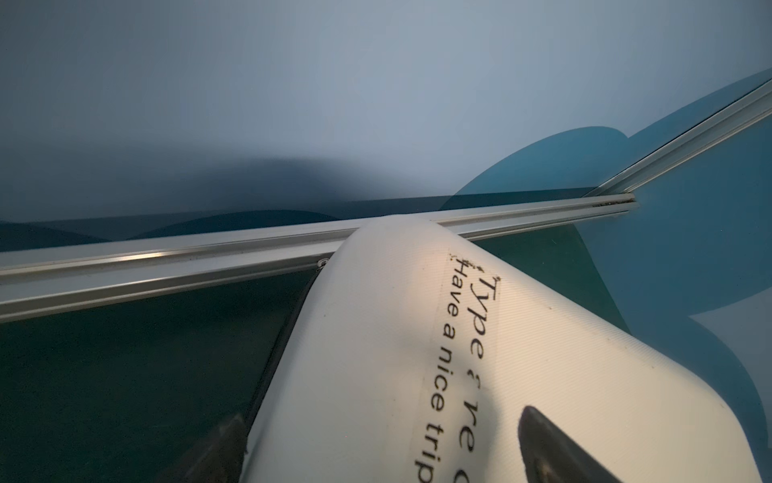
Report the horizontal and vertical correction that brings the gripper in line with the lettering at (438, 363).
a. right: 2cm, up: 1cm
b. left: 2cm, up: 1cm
a
